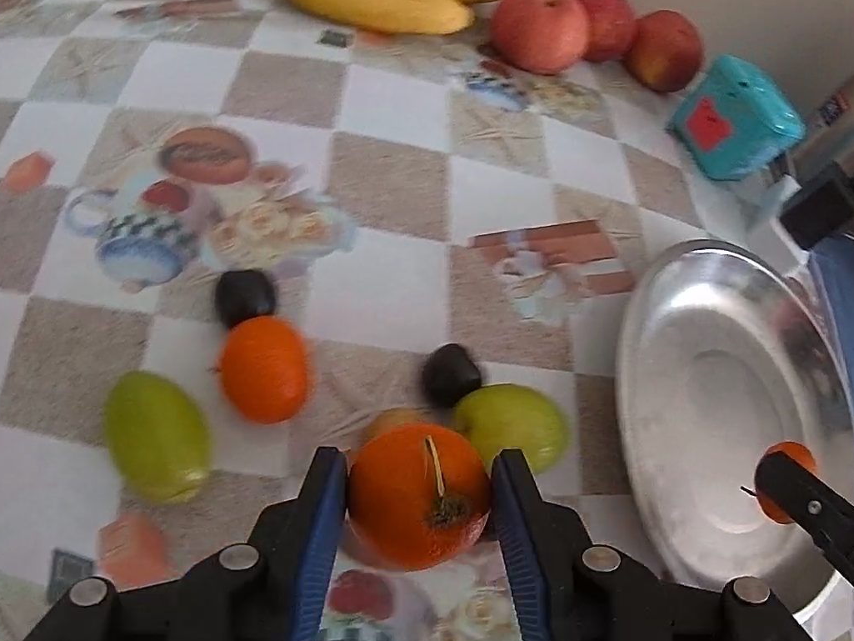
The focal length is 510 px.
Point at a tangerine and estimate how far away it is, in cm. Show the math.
Pixel: (262, 362)
Edge pixels: (264, 316), (264, 423)
Apparent size = 423 − 316 = 107 px
Physical size ≈ 3.9 cm
Depth = focal length × physical size / apparent size = 510 × 3.9 / 107 = 18.6 cm
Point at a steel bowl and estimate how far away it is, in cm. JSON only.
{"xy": [726, 369], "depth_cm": 28.1}
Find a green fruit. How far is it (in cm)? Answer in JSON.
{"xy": [156, 433], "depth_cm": 15.4}
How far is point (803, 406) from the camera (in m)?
0.284
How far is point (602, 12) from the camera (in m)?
0.341
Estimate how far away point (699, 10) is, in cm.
39.3
